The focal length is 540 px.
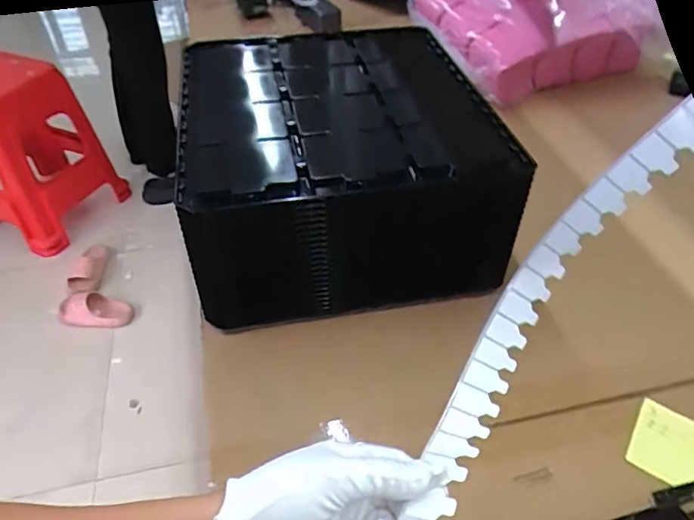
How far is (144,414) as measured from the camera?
1.382 meters

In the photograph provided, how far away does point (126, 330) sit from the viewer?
144.3cm

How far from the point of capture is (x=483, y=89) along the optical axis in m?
0.907

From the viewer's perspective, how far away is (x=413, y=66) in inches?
29.64

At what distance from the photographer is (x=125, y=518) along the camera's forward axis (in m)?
0.311

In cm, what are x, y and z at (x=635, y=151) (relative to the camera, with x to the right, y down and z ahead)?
(18.5, -7.0, 34.9)

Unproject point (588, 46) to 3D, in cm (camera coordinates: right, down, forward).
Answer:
(40.1, -35.4, 90.1)

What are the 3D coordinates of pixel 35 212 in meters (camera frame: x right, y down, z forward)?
(-0.860, -0.132, 1.498)

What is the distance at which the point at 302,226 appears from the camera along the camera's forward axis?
52.0 centimetres

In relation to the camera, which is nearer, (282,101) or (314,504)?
(314,504)

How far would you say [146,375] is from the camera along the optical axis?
4.461ft

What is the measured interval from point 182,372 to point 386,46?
94.4 centimetres

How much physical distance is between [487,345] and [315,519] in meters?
0.164

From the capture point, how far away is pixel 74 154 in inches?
65.40

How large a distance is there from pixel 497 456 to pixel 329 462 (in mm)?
239

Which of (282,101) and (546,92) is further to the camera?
(546,92)

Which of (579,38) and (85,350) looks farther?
(85,350)

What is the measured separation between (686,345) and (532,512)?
27.9 cm

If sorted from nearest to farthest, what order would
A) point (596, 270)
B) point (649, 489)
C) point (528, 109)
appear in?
point (649, 489), point (596, 270), point (528, 109)

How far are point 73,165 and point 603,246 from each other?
64.43 inches

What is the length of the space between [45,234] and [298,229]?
1302mm

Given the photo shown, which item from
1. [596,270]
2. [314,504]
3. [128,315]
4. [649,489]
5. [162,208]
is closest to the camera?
[314,504]

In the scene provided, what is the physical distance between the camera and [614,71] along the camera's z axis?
0.964m
